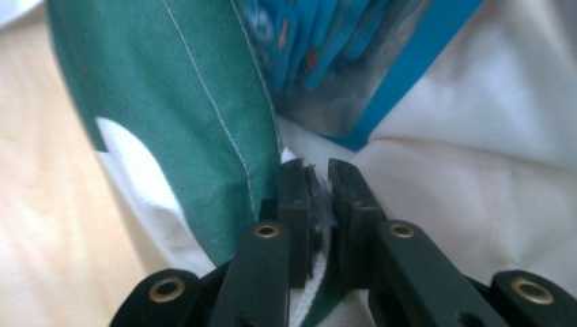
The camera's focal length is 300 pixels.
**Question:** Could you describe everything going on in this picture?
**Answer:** Black gripper fingers with brass-coloured round fittings are closed around fabric that is partly green and partly white. Behind them is a clear plastic pouch with a blue edge and blue items inside. A light wood-grain surface shows on the left.

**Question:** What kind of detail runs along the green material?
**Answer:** Lines of pale stitching.

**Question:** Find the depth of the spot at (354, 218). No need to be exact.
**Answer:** 3 inches.

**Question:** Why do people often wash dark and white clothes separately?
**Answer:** Dye from dark clothes can run and stain the white ones.

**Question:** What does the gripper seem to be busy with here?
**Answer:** It seems to be pinching the edge of some green and white fabric.

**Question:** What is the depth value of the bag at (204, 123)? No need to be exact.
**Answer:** 4 inches.

